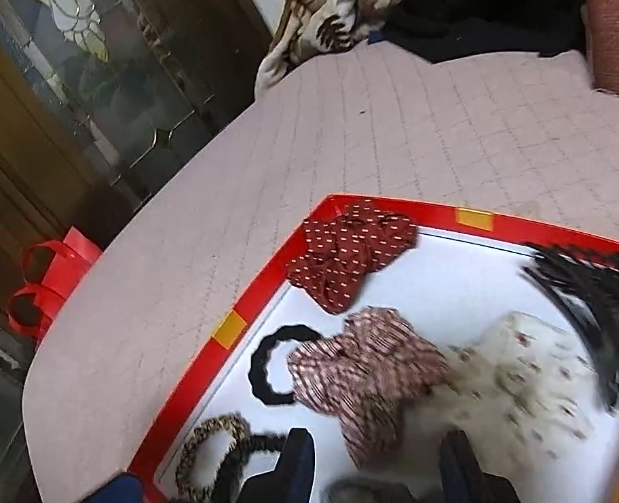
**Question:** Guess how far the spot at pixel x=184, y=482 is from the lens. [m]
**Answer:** 0.230

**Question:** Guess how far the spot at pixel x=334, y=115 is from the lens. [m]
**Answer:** 0.526

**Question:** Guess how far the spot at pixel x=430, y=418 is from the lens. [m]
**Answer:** 0.165

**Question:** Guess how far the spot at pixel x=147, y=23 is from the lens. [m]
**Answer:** 0.863

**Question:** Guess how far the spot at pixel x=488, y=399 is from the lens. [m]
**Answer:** 0.157

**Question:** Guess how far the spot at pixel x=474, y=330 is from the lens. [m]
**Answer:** 0.224

